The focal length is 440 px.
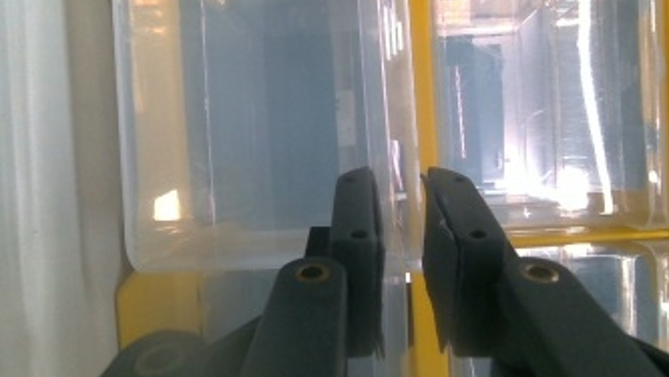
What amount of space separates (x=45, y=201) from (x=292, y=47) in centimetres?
8.9

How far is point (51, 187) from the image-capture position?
13.5 centimetres

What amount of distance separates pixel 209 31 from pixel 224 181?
5.2 cm

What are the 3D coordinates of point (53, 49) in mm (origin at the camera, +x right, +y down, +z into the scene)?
(-86, -43, 138)

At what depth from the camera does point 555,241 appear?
0.156m

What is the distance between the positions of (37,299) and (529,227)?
0.162 m

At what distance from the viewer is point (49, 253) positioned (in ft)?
0.439

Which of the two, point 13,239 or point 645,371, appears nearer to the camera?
point 645,371

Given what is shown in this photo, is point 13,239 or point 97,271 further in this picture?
point 97,271

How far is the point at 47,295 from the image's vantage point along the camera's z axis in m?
0.132

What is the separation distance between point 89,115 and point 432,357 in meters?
0.146

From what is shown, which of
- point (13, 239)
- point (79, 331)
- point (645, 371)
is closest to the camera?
point (645, 371)

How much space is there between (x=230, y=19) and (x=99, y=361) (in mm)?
125

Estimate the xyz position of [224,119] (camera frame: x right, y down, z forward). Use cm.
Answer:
(-3.7, -2.4, 15.1)

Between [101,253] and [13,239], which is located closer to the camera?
[13,239]

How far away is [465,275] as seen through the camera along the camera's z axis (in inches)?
2.74

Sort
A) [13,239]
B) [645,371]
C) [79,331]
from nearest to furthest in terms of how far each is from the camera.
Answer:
[645,371]
[13,239]
[79,331]

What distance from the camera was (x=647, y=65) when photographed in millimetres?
152

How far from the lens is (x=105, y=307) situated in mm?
157

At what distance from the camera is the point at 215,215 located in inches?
5.98

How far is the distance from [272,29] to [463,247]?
0.112m

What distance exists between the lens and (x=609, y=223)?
0.159 meters

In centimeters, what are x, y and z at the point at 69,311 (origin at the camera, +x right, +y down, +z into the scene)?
(-8.1, 3.8, 14.1)
